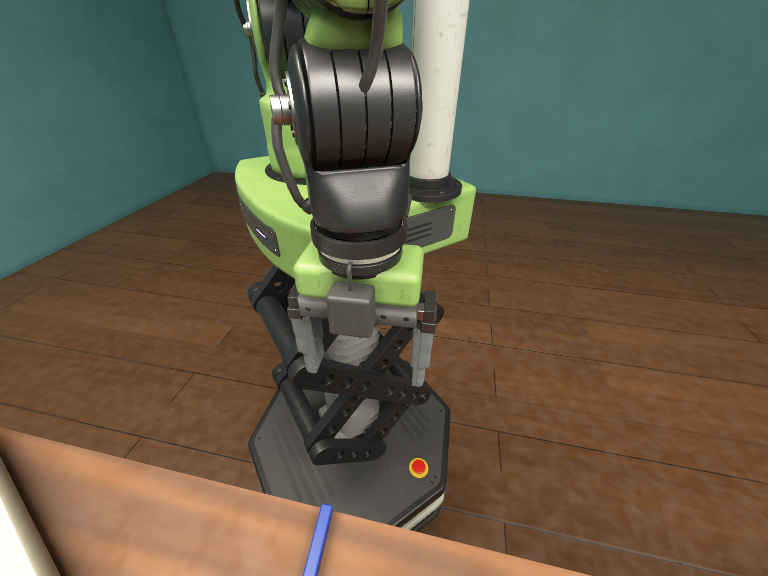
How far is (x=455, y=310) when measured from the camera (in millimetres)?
1682

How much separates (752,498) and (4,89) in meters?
3.671

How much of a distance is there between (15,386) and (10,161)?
1381mm

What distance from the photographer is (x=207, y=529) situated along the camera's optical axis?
0.982 ft

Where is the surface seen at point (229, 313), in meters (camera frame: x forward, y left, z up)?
(1.654, 0.771, -0.127)

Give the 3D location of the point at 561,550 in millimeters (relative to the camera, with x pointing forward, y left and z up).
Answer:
(890, -477, -705)

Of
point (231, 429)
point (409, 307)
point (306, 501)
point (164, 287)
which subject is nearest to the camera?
point (409, 307)

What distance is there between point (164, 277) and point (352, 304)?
2.084 m

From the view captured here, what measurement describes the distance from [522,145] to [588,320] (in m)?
1.706

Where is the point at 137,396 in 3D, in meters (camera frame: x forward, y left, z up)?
(1.267, 0.942, -0.415)

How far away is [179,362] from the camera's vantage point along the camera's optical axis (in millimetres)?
1401

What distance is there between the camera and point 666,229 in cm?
242.5

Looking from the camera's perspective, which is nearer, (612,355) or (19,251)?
(612,355)

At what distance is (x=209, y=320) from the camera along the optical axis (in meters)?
1.612

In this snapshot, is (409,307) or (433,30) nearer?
(409,307)

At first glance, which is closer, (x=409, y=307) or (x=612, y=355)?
(x=409, y=307)

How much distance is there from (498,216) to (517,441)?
6.126 feet

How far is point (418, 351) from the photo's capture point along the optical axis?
289 millimetres

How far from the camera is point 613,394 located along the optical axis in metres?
1.286

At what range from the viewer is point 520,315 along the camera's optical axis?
1654 millimetres

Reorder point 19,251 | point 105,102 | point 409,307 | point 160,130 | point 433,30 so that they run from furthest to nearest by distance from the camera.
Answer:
point 160,130 > point 105,102 > point 19,251 > point 433,30 > point 409,307

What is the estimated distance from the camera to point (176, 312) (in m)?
1.658

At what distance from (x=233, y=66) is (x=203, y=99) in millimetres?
457
